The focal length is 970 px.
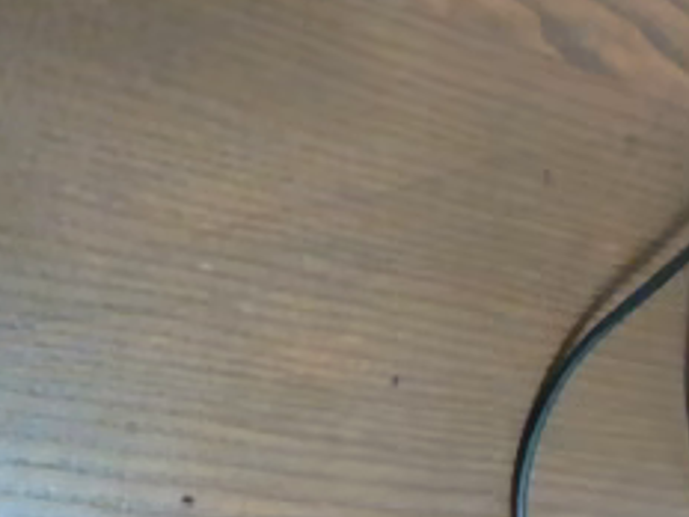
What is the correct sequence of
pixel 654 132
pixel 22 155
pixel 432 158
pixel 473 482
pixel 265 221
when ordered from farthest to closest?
pixel 654 132 → pixel 473 482 → pixel 432 158 → pixel 265 221 → pixel 22 155

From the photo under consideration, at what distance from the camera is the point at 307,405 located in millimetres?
273

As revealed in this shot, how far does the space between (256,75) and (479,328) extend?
107mm

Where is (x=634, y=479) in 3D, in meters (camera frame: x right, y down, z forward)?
(0.103, 0.079, 0.345)

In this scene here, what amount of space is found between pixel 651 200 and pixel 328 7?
14.0 centimetres

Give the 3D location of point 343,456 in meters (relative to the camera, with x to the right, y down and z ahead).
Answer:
(-0.001, 0.058, 0.281)

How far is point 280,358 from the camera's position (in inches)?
10.52

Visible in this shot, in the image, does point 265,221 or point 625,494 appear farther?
point 625,494

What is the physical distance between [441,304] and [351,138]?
59 mm

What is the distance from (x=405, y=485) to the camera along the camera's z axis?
11.55 inches

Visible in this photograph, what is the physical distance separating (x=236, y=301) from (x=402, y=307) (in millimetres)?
54

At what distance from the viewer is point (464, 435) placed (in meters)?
0.30

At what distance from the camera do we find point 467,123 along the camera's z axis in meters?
0.29

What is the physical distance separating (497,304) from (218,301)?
95 mm

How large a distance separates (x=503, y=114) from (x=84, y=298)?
0.14 m

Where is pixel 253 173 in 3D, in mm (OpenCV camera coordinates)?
(-24, -22, 258)

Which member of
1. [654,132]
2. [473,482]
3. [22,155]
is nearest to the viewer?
[22,155]

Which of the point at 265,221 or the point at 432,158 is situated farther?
the point at 432,158

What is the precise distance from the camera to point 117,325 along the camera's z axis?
0.24 meters

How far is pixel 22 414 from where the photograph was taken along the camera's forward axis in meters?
0.23

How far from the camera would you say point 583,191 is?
319 millimetres

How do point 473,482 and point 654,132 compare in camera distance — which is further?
point 654,132

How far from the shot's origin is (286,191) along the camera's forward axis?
26.4 cm
